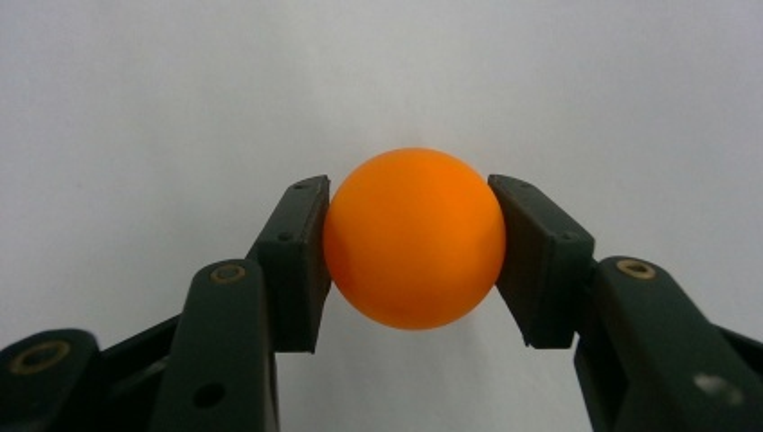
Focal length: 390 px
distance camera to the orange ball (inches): 3
